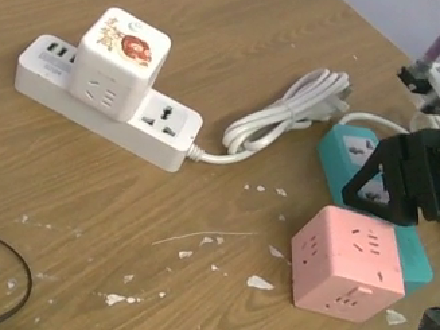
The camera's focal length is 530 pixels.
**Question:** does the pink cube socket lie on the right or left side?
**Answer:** right

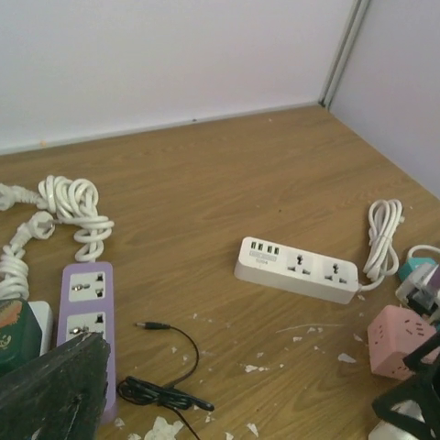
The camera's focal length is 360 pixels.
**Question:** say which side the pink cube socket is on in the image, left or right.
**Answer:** right

